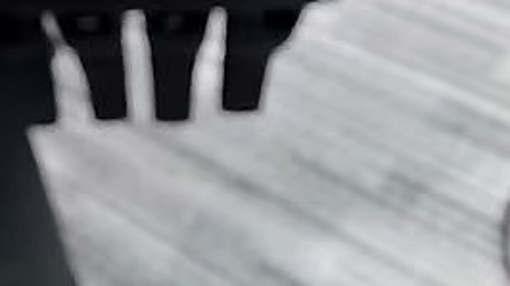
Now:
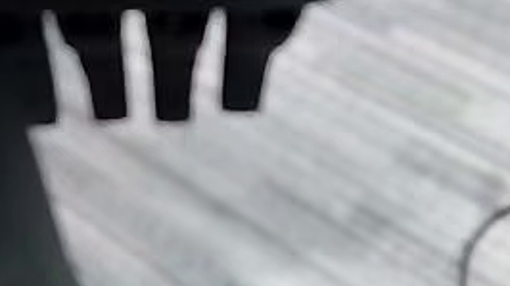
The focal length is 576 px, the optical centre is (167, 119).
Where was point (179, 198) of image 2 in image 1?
[204, 179]
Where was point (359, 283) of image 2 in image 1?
[396, 252]
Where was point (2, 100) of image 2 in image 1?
on the gripper
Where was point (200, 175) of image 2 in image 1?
[224, 154]
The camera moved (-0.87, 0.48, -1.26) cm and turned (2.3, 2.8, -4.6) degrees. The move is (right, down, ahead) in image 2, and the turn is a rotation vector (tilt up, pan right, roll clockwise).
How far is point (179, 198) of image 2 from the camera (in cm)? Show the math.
Match in image 1: (204, 179)
Lens distortion: small
Corrected for the turn = (204, 179) rotated by (-2.3, -2.8, 4.6) degrees = (170, 204)
Disparity in x = 170 − 179 = -9 px, too small to triangulate
Depth by eye ≈ 58.1 cm
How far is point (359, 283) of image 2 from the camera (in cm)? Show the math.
Match in image 1: (396, 252)
Lens distortion: small
Corrected for the turn = (396, 252) rotated by (-2.3, -2.8, 4.6) degrees = (354, 291)
Disparity in y = 291 − 283 = 8 px, too small to triangulate
Depth by eye ≈ 53.2 cm
